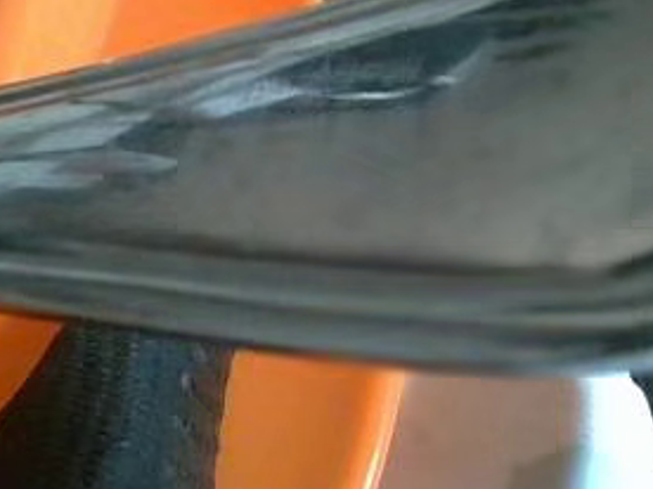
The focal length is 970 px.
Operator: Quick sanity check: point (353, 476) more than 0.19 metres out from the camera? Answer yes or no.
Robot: no
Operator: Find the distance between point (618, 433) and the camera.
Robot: Roughly 11.7 centimetres from the viewpoint.
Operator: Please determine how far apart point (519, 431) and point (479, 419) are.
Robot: Approximately 0.5 centimetres.
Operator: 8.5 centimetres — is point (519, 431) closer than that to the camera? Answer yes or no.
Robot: no
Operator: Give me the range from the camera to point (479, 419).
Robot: 11.5 centimetres.
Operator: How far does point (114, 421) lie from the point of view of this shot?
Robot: Looks like 6.8 centimetres.
